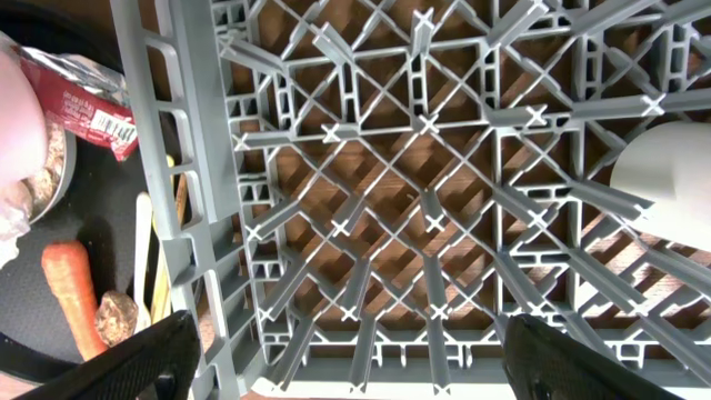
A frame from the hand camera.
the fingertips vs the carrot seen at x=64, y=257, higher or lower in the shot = lower
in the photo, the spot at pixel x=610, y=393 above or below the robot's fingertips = below
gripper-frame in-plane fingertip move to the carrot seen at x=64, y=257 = left by 0.256 m, then down by 0.107 m
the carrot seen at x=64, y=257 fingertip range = 0.338 m
